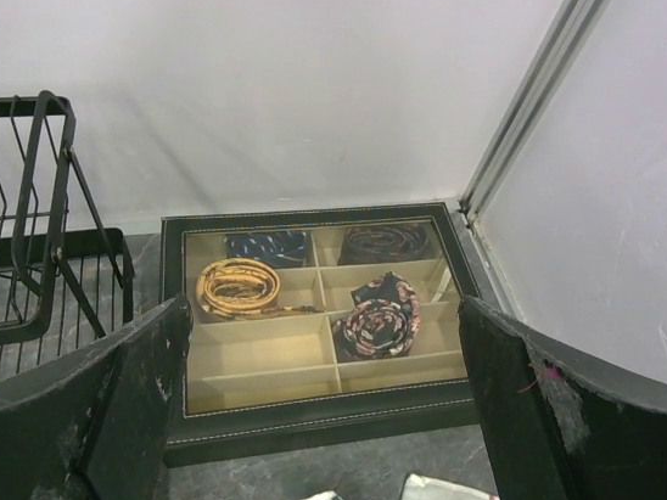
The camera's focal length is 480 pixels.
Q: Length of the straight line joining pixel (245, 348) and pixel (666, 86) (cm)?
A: Somewhere around 45 cm.
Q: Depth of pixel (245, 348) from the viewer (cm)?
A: Roughly 48 cm.
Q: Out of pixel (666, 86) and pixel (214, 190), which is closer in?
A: Closer: pixel (666, 86)
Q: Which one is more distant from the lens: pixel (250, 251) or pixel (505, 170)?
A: pixel (505, 170)
